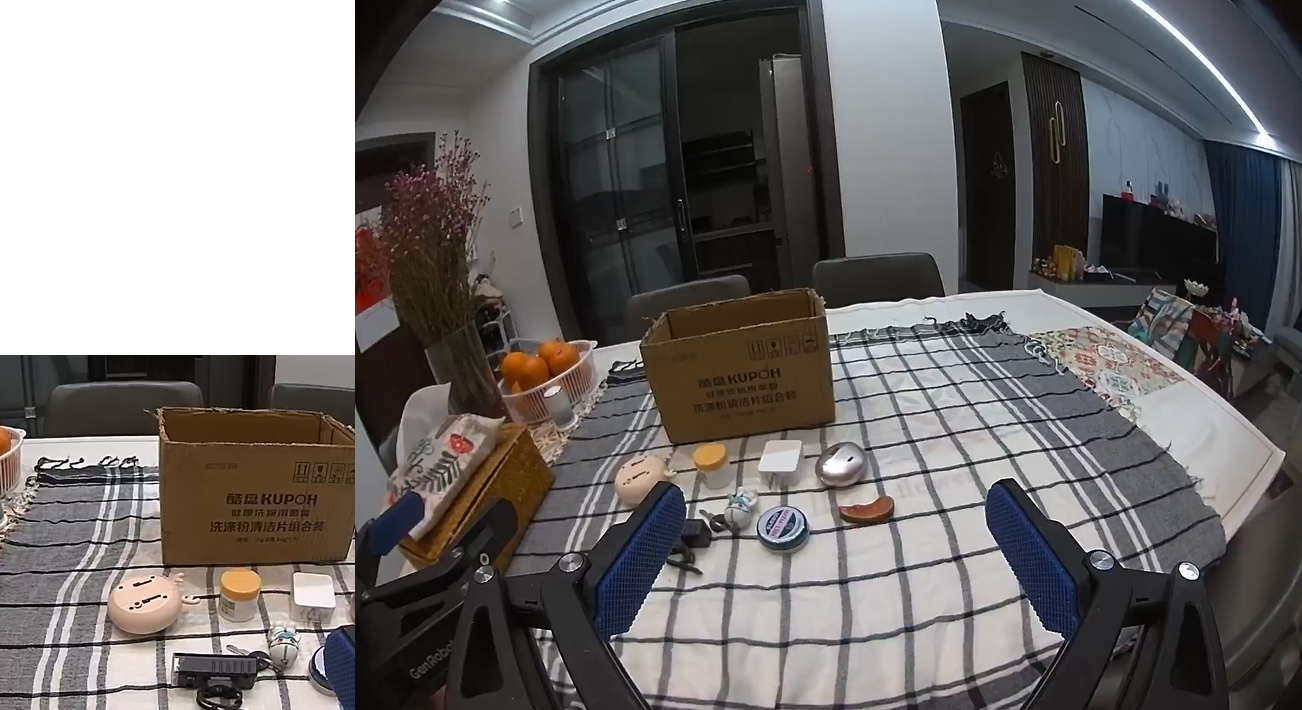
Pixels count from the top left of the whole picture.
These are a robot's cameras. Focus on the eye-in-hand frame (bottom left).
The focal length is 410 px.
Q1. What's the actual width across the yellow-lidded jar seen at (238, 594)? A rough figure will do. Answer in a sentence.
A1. To fit around the yellow-lidded jar seen at (238, 594), the fingers should spread 40 mm.

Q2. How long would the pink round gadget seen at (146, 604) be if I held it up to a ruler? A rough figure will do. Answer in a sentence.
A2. The real-world length of the pink round gadget seen at (146, 604) comes to approximately 86 mm.

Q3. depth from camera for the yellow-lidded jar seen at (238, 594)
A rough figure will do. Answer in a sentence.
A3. From the lens, the yellow-lidded jar seen at (238, 594) is about 373 mm away.

